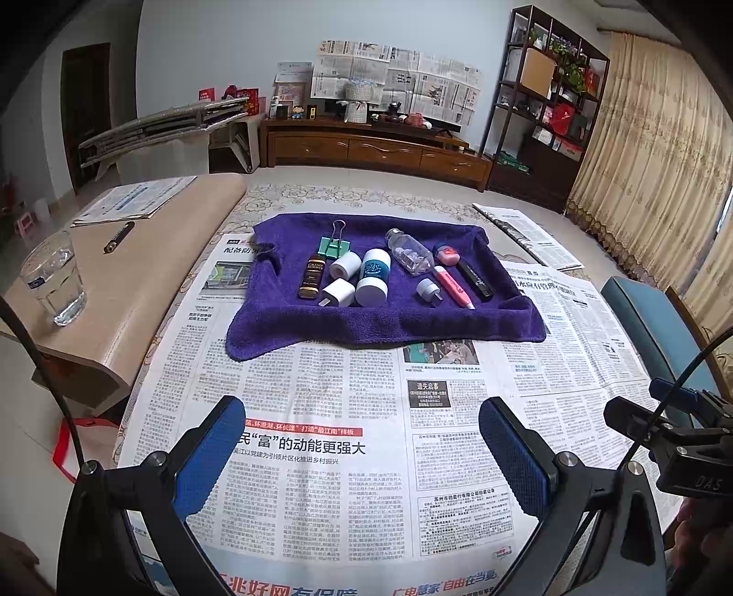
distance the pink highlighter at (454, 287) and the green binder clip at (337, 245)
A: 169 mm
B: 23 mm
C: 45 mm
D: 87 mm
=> A
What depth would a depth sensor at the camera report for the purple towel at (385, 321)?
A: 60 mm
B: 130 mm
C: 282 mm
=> C
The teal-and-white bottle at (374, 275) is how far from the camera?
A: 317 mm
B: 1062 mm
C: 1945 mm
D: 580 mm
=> A
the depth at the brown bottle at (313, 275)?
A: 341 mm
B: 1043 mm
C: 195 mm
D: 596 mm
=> A
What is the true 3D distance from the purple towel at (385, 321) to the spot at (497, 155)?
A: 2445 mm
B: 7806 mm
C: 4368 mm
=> A
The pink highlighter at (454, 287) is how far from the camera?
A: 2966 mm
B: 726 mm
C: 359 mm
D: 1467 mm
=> C
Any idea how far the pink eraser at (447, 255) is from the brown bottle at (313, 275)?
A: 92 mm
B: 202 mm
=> B
